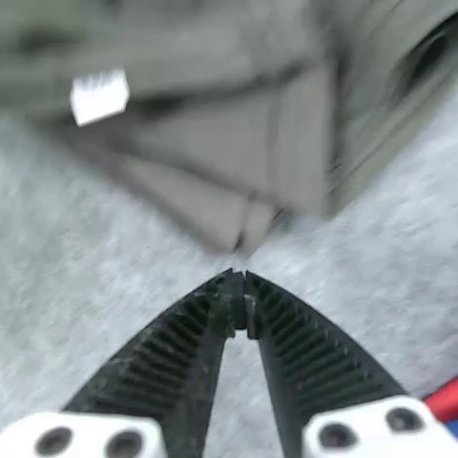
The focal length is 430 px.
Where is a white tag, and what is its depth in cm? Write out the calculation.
Pixel: (99, 95)
Edge pixels: (71, 103), (128, 91)
Size in pixels = √((128 - 71)² + (103 - 91)²) = 58 px
Physical size ≈ 2.2 cm
Distance = focal length × physical size / size in pixels = 430 × 2.2 / 58 = 16.3 cm
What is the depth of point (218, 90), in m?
0.178
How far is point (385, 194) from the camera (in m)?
0.197
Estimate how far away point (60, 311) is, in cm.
20.8
